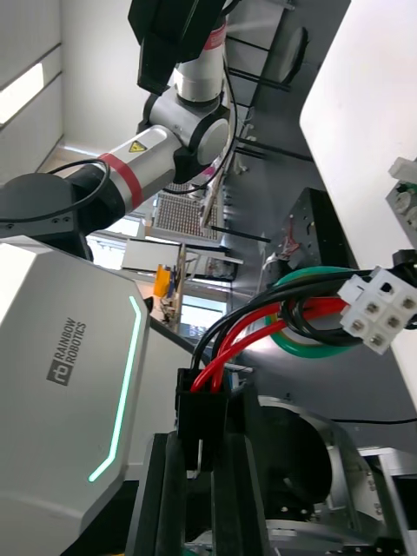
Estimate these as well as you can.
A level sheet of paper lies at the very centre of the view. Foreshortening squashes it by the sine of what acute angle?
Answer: ~11 deg
